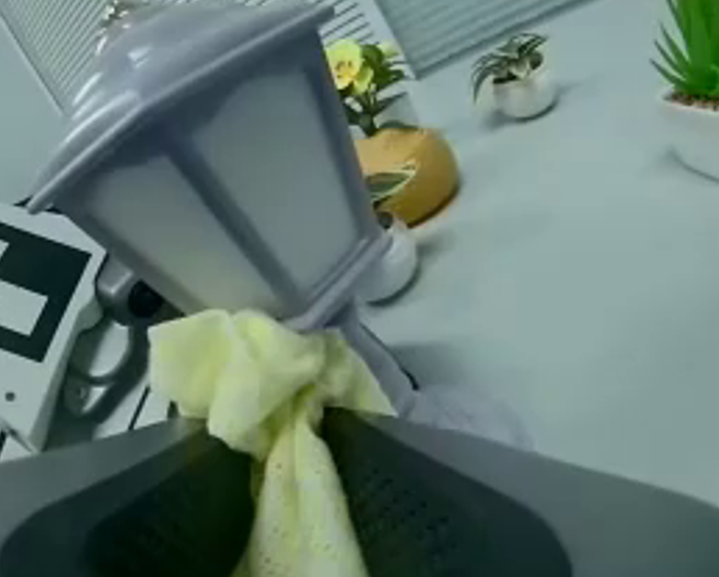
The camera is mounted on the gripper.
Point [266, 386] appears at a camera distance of 101 mm.
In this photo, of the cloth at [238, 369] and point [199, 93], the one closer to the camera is point [199, 93].
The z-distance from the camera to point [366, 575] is 102 mm.
